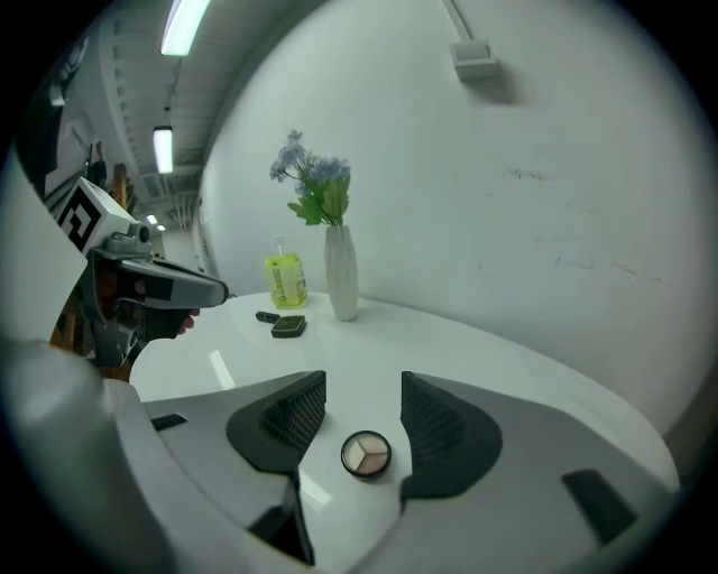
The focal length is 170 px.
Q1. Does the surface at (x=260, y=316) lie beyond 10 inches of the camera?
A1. Yes

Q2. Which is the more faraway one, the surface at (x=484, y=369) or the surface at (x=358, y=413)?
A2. The surface at (x=484, y=369)

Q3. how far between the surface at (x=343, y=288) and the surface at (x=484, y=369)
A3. 11.9 inches

